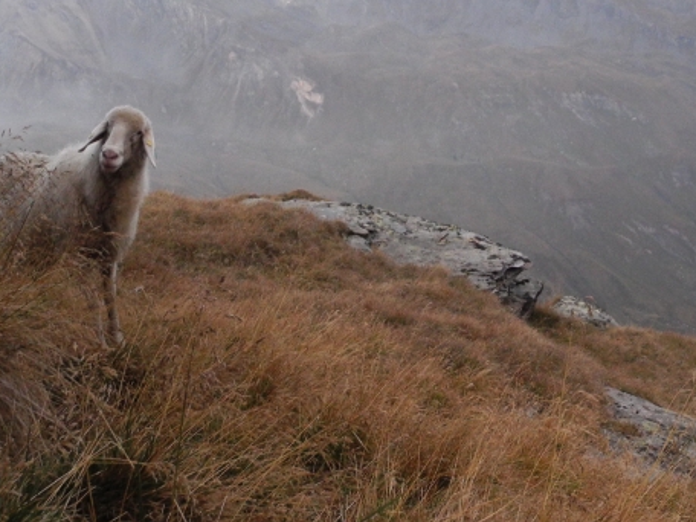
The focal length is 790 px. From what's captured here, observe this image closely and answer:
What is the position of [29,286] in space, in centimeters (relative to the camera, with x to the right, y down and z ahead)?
(-213, 14, 551)

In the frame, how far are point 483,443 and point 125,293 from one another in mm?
4052

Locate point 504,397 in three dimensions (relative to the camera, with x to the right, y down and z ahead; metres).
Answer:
(1.99, 1.67, 10.09)

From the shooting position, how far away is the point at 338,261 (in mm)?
18441

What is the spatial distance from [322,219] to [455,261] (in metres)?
3.67

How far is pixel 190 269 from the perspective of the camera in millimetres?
15058

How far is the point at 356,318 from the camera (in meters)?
12.4

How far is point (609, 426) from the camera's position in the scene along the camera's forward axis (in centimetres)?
1190

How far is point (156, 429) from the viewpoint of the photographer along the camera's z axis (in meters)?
4.47

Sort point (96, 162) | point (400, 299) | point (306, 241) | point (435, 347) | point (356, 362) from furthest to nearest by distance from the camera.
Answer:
1. point (306, 241)
2. point (400, 299)
3. point (435, 347)
4. point (96, 162)
5. point (356, 362)

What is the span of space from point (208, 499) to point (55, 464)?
75 centimetres

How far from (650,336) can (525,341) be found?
322 inches

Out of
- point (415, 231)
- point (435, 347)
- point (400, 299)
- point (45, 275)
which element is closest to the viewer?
point (45, 275)

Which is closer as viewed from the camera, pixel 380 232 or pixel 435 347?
pixel 435 347

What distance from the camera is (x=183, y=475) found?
4160 mm

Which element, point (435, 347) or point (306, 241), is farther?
point (306, 241)

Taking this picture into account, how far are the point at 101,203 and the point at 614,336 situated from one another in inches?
621

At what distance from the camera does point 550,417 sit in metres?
7.76

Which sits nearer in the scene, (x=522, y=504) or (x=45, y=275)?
(x=522, y=504)

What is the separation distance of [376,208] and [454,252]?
136 inches

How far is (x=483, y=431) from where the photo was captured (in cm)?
596

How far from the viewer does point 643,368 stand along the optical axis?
1887 cm

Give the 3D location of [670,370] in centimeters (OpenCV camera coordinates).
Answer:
(779, 257, 1899)
